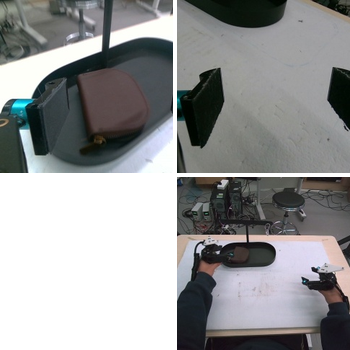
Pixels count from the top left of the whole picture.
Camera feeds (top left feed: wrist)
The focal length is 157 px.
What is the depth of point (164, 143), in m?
0.201
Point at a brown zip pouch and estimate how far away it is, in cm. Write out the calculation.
Pixel: (110, 103)
Edge pixels: (82, 112), (147, 109)
Size in pixels = √((147 − 82)² + (112 − 109)²) = 65 px
Physical size ≈ 8.2 cm
Distance = focal length × physical size / size in pixels = 157 × 8.2 / 65 = 19.8 cm
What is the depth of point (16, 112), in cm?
7.9
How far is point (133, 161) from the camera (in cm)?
18.4
